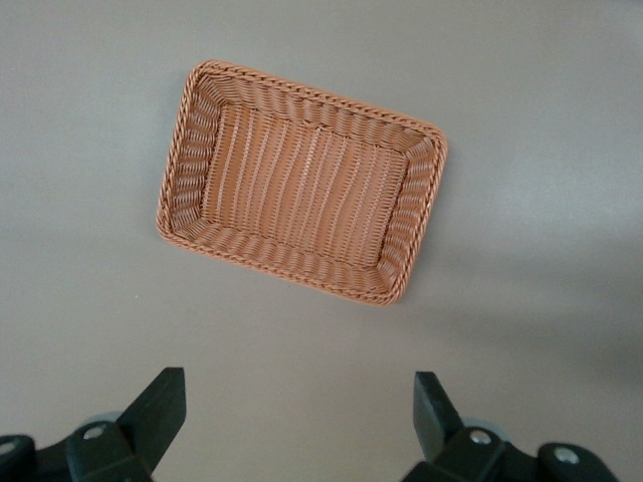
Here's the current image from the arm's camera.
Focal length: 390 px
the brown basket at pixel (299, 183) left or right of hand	left
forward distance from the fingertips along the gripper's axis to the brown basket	405 millimetres
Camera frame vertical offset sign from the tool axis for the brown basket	up
